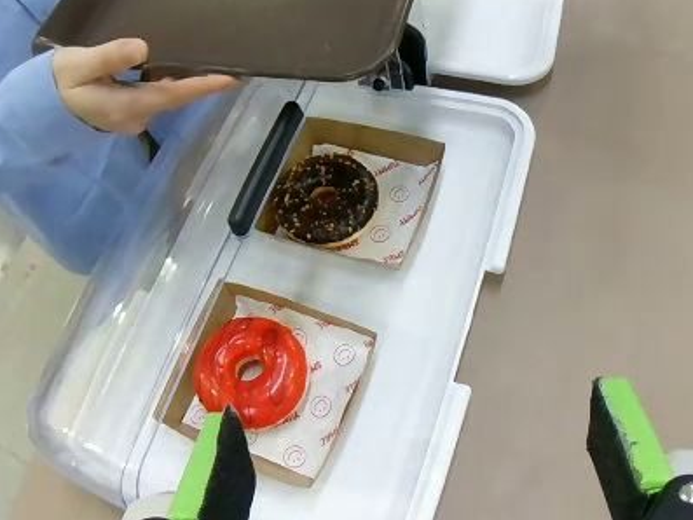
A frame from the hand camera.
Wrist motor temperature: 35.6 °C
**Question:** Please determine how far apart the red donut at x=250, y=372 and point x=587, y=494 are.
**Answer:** 279 mm

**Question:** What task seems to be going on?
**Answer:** Handling or serving donuts

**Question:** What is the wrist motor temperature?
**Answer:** 35.6 °C

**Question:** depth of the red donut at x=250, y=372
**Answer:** 493 mm

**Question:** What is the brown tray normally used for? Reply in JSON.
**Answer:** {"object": "brown tray", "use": "carrying food or other items"}

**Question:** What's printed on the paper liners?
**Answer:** The white paper liners have red lettering and smiley faces printed on them.

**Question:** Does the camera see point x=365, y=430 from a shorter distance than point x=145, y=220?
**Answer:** yes

